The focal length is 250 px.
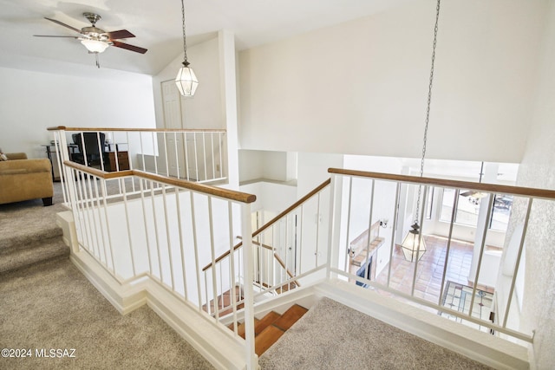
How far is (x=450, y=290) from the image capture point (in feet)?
19.2

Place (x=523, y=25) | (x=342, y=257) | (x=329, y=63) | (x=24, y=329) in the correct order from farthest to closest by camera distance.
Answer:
(x=342, y=257) > (x=329, y=63) > (x=523, y=25) > (x=24, y=329)

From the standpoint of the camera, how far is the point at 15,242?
8.25 ft

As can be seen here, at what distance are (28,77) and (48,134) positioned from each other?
1225 mm

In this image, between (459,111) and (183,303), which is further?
(459,111)

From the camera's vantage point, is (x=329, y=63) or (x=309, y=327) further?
(x=329, y=63)

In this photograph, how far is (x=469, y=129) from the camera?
2852 mm

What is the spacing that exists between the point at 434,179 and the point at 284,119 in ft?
10.6

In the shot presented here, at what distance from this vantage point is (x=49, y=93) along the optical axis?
18.5ft

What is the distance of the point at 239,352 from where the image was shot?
1.34 m

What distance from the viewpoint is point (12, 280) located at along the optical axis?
2.22 metres

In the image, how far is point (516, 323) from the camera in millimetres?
2137

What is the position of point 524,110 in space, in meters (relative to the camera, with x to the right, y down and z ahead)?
(2.55, -0.77, 2.55)

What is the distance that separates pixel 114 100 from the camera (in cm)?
657

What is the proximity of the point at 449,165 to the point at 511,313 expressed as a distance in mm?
5358

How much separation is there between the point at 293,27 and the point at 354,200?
11.0ft

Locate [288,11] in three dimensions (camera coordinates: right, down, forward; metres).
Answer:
(0.15, -2.34, 3.34)

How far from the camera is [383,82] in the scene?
3.30m

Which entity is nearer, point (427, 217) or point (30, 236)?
point (30, 236)

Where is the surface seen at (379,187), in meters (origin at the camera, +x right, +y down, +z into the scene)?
(2.54, 0.06, 6.16)

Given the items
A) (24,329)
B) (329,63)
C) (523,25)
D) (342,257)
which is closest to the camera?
(24,329)

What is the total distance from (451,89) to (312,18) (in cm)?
206

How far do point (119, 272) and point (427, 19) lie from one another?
488cm
